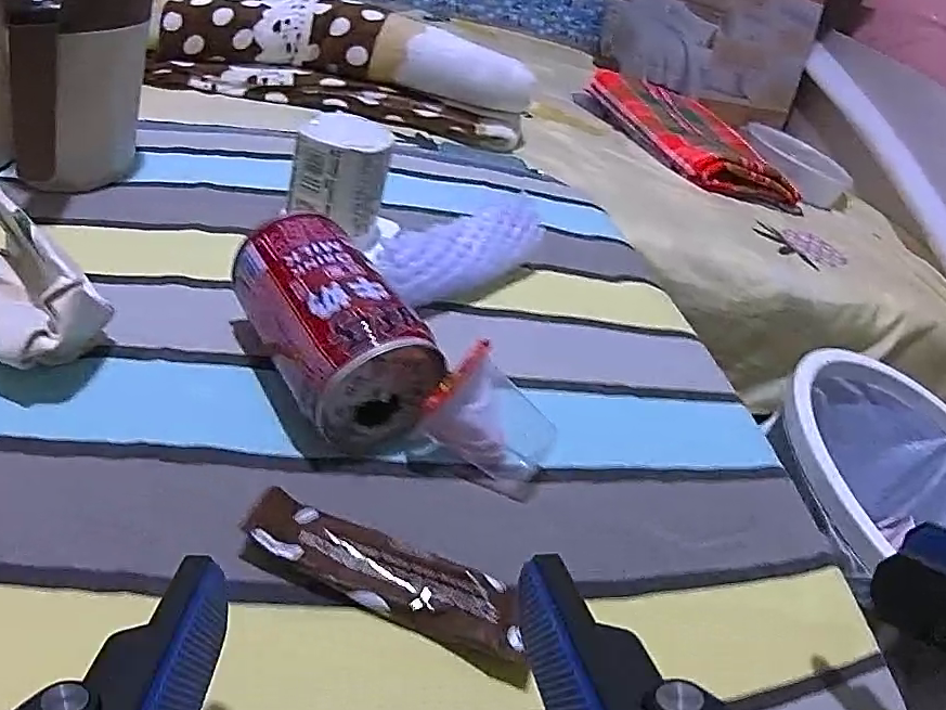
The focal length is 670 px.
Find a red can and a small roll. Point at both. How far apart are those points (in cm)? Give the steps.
Red can: pixel (339, 327), depth ~ 20.9 cm
Small roll: pixel (339, 168), depth ~ 30.2 cm
Gap across the image ~ 8.6 cm
Depth gap = 30.2 - 20.9 = 9.3 cm
Straight-line distance = sqrt(gap across the image**2 + depth gap**2) = sqrt(8.6**2 + 9.3**2) = 12.7 cm
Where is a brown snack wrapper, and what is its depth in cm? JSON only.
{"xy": [386, 575], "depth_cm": 18.6}
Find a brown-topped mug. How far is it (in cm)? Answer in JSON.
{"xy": [82, 60], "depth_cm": 28.3}
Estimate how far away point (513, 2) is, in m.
1.33
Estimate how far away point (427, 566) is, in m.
0.19
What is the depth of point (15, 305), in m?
0.22
